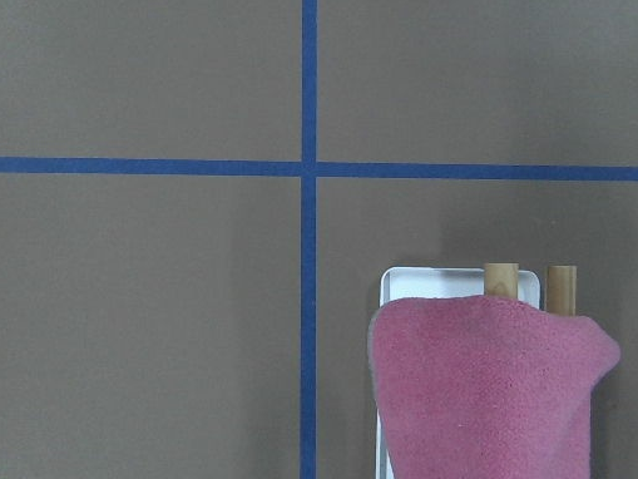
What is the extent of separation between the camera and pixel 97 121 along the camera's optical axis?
39.1cm

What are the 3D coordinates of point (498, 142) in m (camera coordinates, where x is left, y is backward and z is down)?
(-0.124, -0.397, -0.067)

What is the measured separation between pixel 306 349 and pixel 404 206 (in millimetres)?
116

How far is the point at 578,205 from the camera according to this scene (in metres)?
0.396

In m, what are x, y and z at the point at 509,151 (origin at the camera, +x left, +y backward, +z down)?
(-0.132, -0.397, -0.061)

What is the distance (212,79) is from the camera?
0.395m

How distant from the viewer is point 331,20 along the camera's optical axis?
1.311ft

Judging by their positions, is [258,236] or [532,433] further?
[258,236]

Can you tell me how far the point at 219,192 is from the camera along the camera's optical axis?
1.279 feet

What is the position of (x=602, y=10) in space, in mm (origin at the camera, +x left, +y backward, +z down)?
(-202, -405, -163)

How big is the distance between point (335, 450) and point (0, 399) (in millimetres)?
214

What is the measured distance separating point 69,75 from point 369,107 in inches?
7.82

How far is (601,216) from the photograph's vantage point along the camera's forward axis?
396mm

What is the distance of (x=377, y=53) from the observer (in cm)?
39.9

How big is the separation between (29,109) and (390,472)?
0.334 m

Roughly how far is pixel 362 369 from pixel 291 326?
55 millimetres

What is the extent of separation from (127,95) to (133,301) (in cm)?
13.5

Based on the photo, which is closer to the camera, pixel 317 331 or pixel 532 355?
pixel 532 355

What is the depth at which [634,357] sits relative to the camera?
390 mm

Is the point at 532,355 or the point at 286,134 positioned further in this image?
the point at 286,134

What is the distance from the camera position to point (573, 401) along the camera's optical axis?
0.858ft
